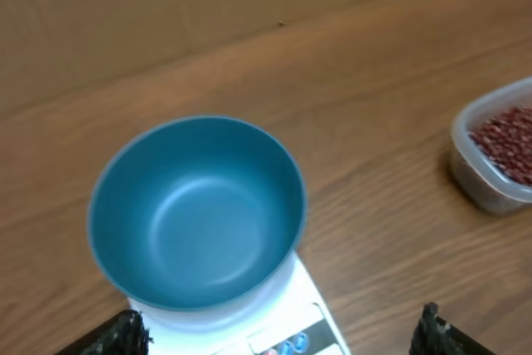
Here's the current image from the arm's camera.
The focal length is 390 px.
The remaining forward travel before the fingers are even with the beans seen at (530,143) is 30.9 cm.
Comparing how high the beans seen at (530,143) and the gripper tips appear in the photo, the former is higher.
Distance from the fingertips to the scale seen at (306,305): 25.6 cm.
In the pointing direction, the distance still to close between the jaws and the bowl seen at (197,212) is 25.3 cm.
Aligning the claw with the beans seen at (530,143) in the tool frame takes 25.1 cm right and 5.6 cm down.
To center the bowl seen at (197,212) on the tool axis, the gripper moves 8.2 cm left and 10.5 cm down.
